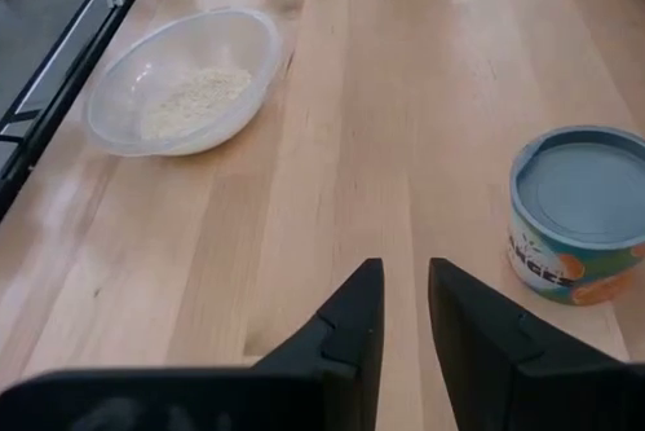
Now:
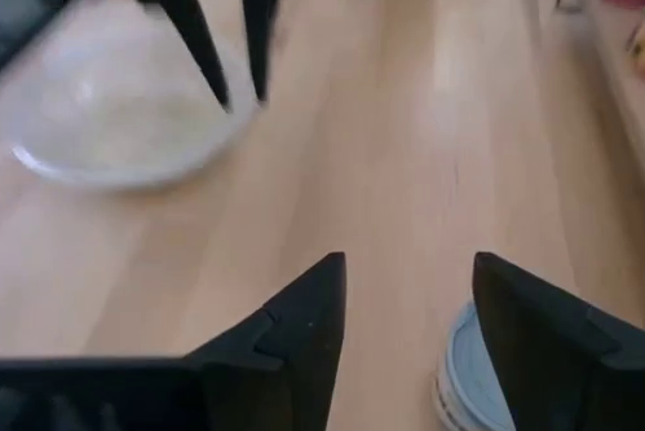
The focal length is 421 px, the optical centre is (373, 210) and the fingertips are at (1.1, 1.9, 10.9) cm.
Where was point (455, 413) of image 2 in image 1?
[535, 257]
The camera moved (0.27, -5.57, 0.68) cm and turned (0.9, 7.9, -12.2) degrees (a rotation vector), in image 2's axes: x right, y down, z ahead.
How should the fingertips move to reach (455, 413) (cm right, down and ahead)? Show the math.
Same point in image 1: (535, 257)
Lens distortion: small
Corrected for the turn = (535, 257) rotated by (-0.9, -7.9, 12.2) degrees = (459, 288)
Parallax in y = 288 - 413 = -125 px
Pixels from centre = 288 - 210 = 78 px
Depth = (focal length × move down - pixels from centre × move ahead) / parallax = (421 × (-5.57) - 78 × 0.68) / (-125) = (-2344.97 - 53.04) / (-125) = -2398.01 / (-125) = 19.2 cm
Right of the camera = (x - centre x) × depth / focal length = (455 - 373) × 19.2 / 421 = 3.7 cm
Down from the camera = (y - centre y) × depth / focal length = (413 - 210) × 19.2 / 421 = 9.3 cm
Offset = (right, down, depth) - fingertips = (3.7, 9.3, 19.2) - (1.1, 1.9, 10.9) = (2.6, 7.4, 8.3) cm
If I closed now, would that point be between the fingertips? no
